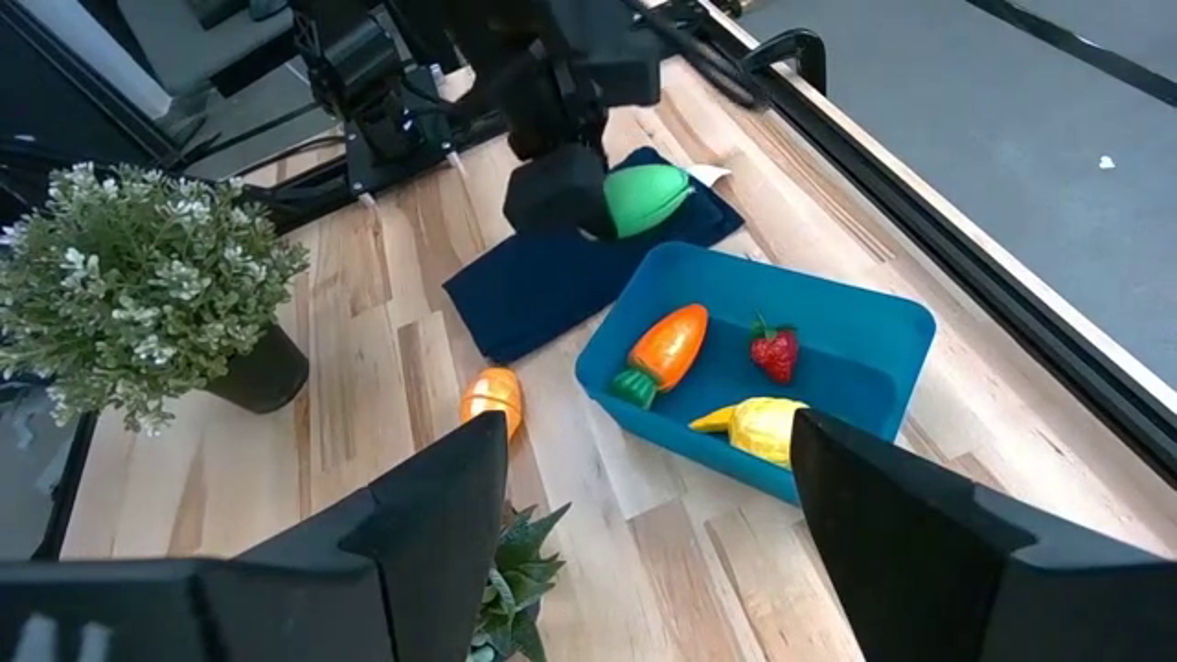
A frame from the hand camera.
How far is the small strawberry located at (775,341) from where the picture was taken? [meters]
0.390 m
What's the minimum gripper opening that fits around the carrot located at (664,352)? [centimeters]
3.7 cm
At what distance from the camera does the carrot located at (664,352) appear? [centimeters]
40.3 cm
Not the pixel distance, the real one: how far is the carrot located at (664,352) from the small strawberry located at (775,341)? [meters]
0.072 m
